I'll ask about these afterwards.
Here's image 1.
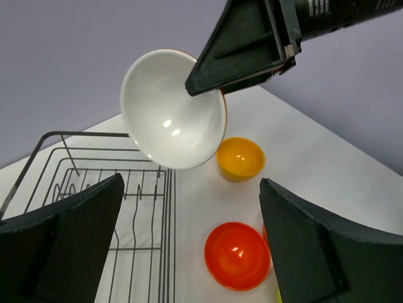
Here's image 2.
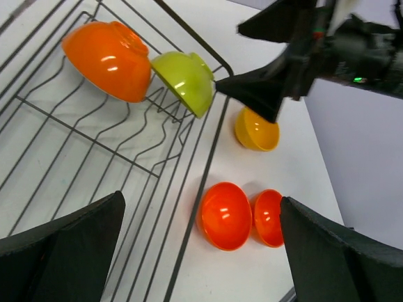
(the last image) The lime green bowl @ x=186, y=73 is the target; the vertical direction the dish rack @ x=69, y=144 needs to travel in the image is up.
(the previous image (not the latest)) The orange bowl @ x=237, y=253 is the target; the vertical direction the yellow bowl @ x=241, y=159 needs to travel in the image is down.
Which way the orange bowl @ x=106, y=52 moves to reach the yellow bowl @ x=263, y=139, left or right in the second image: right.
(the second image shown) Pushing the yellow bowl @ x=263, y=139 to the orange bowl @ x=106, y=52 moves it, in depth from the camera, closer
